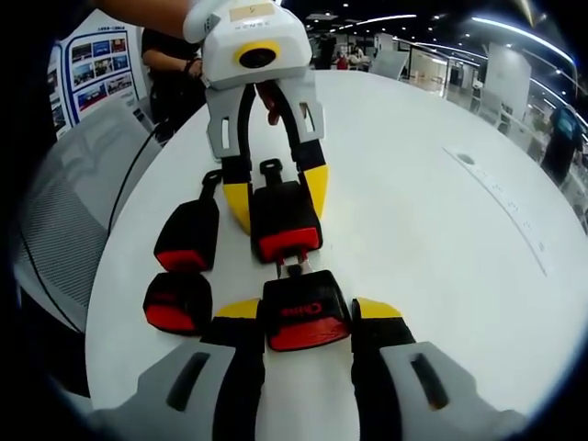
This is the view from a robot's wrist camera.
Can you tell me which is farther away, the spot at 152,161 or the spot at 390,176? The spot at 152,161.
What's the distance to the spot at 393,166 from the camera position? 23.4 cm.
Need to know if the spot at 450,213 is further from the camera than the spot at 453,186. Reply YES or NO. NO.
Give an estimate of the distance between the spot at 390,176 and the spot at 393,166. 2.8 cm.
